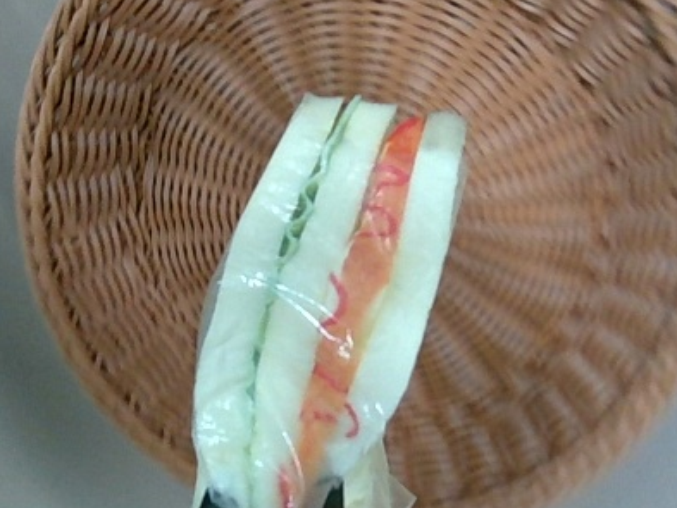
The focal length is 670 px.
- How much distance separates the camera from the sandwich at <328, 336>?
- 5.8 in.
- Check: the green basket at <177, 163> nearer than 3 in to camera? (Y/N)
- Green basket not visible.
- Find the basket and give the pixel.
- <586, 219>
